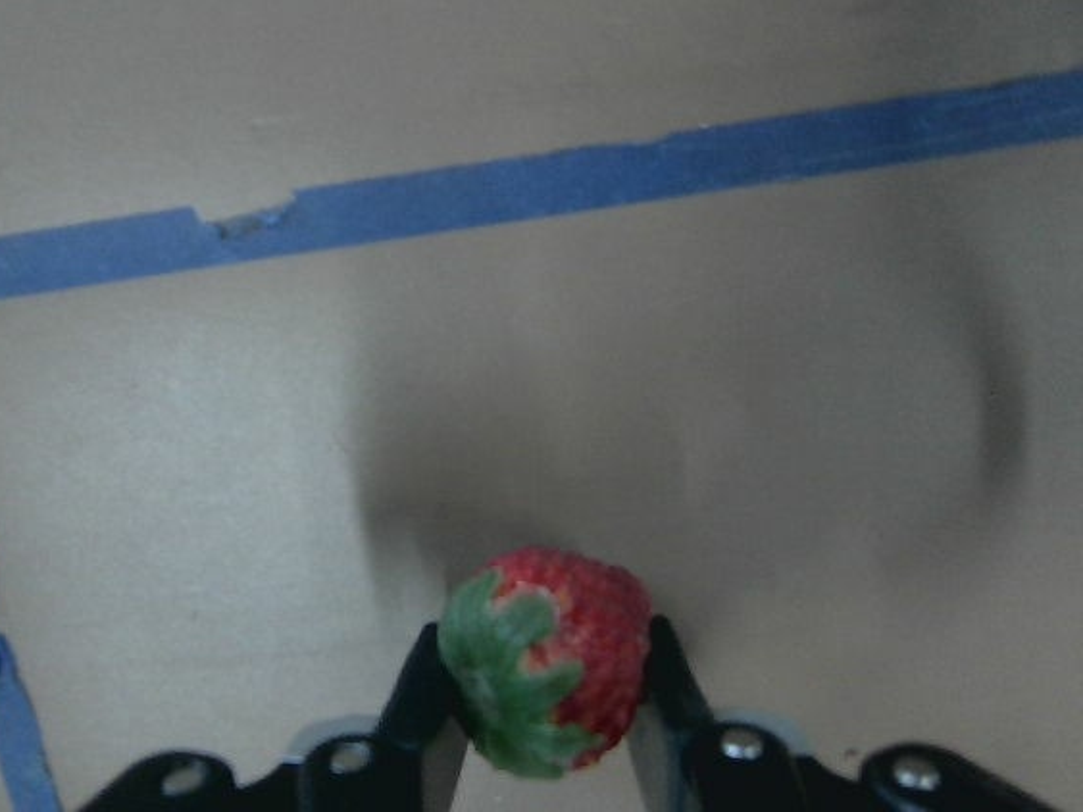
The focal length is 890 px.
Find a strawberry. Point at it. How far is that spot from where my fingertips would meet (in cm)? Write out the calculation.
Where the fingertips would meet: pixel (537, 674), depth ≈ 16.0 cm
Strawberry: pixel (541, 634), depth ≈ 13.0 cm
Ahead = object depth - fingertip depth = 13.0 - 16.0 = -3.0 cm
Right of the fingertips ≈ -0.2 cm
Down from the fingertips ≈ -1.7 cm
Straight-line distance = sqrt(ahead^2 + right^2 + down^2) = sqrt((-3.0)^2 + (-0.2)^2 + (-1.7)^2) = 3.5 cm
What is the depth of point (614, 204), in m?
0.141
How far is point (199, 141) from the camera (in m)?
0.140
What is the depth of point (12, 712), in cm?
16.4
